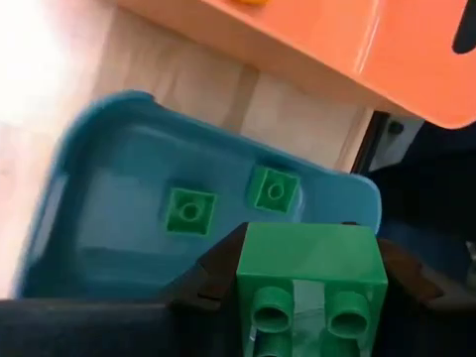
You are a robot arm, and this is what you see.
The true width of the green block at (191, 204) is 3.3 centimeters.
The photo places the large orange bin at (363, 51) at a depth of 28.4 centimeters.
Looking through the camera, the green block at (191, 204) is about 23.9 centimeters away.
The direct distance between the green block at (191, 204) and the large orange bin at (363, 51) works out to 20.0 centimeters.
